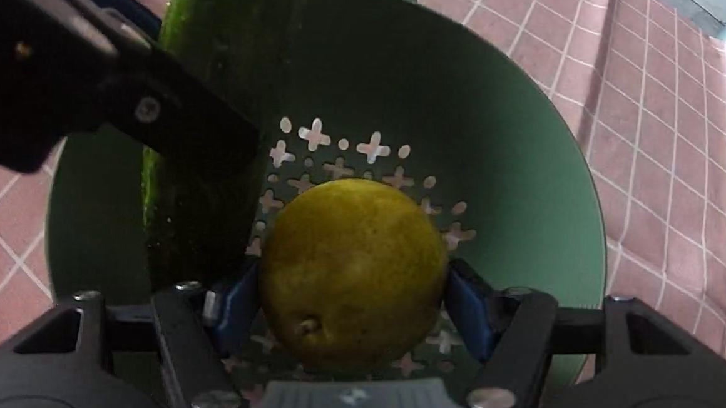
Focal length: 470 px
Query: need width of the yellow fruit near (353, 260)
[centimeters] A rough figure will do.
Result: Approximately 5 centimeters.
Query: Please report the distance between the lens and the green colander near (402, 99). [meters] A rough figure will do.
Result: Roughly 0.23 meters from the viewpoint.
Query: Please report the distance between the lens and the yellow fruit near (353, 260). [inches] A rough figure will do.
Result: 5 inches or so.
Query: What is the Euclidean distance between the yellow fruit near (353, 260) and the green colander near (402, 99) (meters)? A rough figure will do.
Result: It comes to 0.13 meters.
